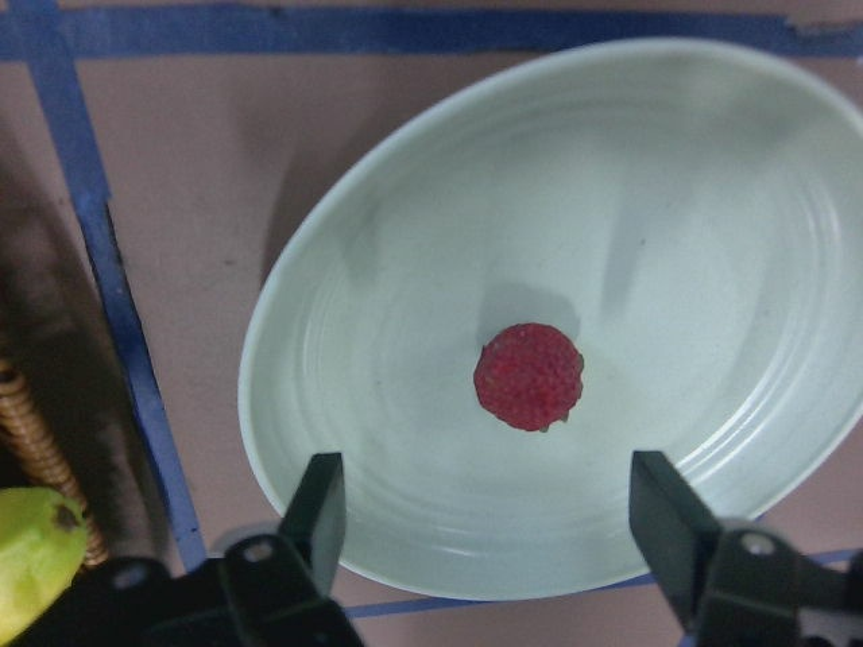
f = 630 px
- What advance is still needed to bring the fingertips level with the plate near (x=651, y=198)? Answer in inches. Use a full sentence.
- The gripper's remaining advance to be level with the plate near (x=651, y=198) is 1.1 in.
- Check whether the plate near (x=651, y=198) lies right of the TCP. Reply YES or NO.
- YES.
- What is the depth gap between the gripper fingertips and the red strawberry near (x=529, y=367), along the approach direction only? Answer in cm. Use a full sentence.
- Ignoring sideways offset, the red strawberry near (x=529, y=367) is ahead of the fingertips along the gripper's axis by 3.5 cm.
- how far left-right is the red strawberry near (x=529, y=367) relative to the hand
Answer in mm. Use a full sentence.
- The TCP must translate sideways to align with the red strawberry near (x=529, y=367), by 14 mm right.
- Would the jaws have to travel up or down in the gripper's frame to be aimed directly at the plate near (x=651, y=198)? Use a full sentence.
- To aim directly at the plate near (x=651, y=198), the end effector must shift, in its own frame, up.
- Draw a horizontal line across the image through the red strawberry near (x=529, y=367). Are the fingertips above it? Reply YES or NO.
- NO.
